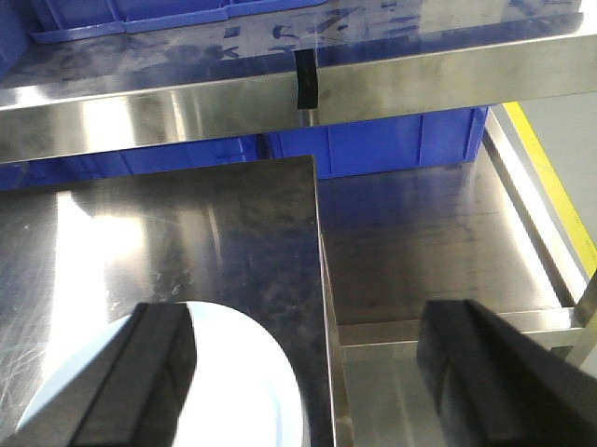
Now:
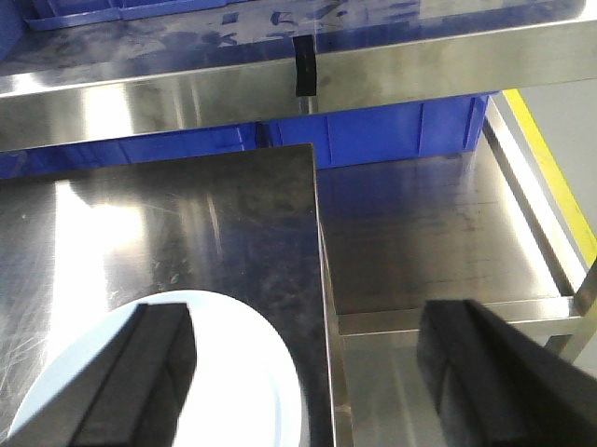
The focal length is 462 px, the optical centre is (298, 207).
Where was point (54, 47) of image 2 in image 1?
[58, 60]
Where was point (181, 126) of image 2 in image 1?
[183, 137]
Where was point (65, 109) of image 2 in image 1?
[68, 121]
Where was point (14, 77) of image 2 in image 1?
[18, 90]
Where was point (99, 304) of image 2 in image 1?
[100, 316]
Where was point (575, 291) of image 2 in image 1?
[575, 301]
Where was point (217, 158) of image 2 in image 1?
[219, 170]
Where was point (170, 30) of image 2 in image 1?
[173, 43]
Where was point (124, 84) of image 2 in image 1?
[127, 96]
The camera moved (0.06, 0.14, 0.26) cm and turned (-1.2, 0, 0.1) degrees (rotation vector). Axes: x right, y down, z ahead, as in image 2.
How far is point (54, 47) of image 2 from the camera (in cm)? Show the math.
In image 1: (58, 60)
Lens distortion: small
Without the rotation = (58, 60) rotated by (1.2, 0, -0.1) degrees = (56, 50)
Parallax in y = 50 − 47 = 3 px, too small to triangulate
Depth by eye ≈ 51.7 cm
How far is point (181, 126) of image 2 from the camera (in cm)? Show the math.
In image 1: (183, 137)
Lens distortion: small
Without the rotation = (183, 137) rotated by (1.2, 0, -0.1) degrees = (182, 127)
Parallax in x = 182 − 181 = 1 px, too small to triangulate
Depth by eye ≈ 44.3 cm
